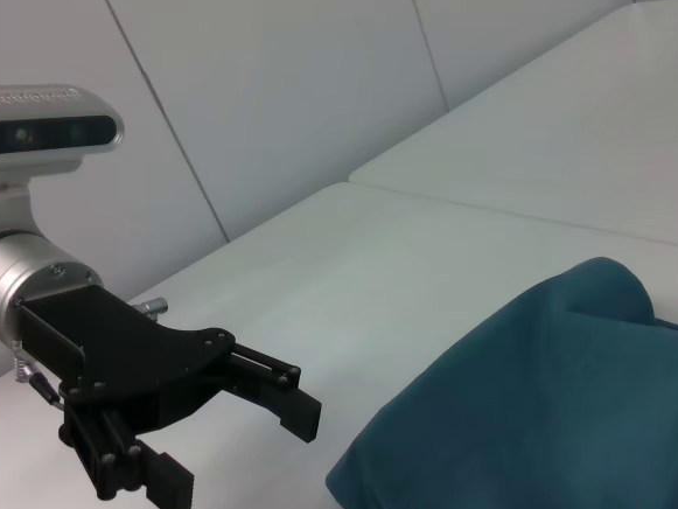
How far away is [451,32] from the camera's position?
1028 millimetres

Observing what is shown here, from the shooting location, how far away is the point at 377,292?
0.65 m

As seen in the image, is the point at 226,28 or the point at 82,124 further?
the point at 226,28

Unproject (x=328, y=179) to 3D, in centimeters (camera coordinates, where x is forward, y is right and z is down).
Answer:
(101.1, -1.5, -10.8)

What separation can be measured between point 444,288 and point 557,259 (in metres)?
0.10

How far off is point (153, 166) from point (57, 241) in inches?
5.80

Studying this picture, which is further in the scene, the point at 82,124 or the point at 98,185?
the point at 98,185

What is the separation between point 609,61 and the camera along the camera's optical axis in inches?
36.94

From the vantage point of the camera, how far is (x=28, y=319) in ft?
1.22

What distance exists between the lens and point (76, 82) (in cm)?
83.5

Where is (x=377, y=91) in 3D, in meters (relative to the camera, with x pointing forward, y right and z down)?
(1.006, 0.055, -0.231)

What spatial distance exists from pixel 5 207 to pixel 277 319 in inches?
12.35

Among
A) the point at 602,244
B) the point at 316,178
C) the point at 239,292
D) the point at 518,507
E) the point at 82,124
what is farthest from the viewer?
the point at 316,178

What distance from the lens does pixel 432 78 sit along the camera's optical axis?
103.9cm

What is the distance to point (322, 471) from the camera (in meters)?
0.46

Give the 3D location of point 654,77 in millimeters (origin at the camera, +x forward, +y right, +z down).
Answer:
(829, 366, -206)

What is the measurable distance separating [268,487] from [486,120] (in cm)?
61.8

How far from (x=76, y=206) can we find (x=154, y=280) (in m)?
0.14

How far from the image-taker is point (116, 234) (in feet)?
2.98

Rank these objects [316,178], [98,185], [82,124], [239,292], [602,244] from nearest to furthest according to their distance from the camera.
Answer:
[82,124] → [602,244] → [239,292] → [98,185] → [316,178]

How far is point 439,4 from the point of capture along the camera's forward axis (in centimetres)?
100.7

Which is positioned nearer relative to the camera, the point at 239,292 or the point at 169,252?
the point at 239,292

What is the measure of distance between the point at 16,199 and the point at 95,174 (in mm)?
479
